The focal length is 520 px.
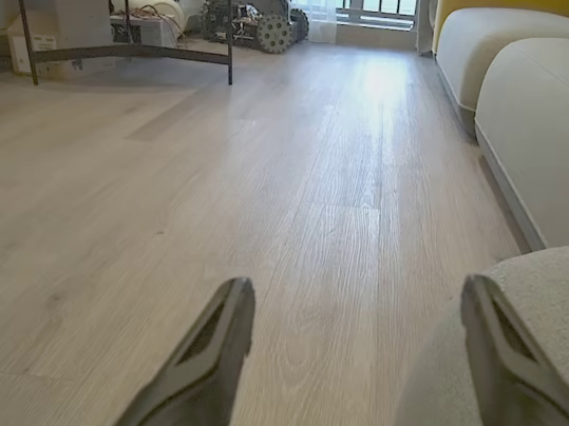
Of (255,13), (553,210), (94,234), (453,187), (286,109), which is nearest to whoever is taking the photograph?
(553,210)

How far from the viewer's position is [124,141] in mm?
1535

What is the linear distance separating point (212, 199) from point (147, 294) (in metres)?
0.38

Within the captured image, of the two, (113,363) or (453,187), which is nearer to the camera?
(113,363)

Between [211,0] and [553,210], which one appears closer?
[553,210]

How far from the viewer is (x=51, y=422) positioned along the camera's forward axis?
0.63 m

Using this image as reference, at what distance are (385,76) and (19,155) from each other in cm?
170.9

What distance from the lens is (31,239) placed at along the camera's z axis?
40.23 inches

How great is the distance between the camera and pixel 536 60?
1.07m

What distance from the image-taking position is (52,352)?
2.426ft

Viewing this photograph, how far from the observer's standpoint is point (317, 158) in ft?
4.75

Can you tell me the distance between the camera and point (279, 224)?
42.93 inches

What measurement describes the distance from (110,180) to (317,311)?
681 millimetres

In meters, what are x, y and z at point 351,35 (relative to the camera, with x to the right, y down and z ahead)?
(0.450, -1.200, 3.503)

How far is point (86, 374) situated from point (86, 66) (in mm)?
1830

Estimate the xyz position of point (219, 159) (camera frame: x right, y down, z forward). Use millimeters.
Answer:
(-168, -140, 1413)

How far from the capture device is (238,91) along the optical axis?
212.4cm

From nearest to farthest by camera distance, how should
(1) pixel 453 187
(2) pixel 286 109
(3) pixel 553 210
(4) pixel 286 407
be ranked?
(4) pixel 286 407
(3) pixel 553 210
(1) pixel 453 187
(2) pixel 286 109

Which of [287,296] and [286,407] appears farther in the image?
[287,296]

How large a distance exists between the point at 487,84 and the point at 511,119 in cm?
32.6

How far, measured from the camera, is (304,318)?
0.80 metres

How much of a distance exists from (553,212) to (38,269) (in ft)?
2.75

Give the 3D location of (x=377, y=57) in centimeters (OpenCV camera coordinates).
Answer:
(54.3, -91.0, 301.7)
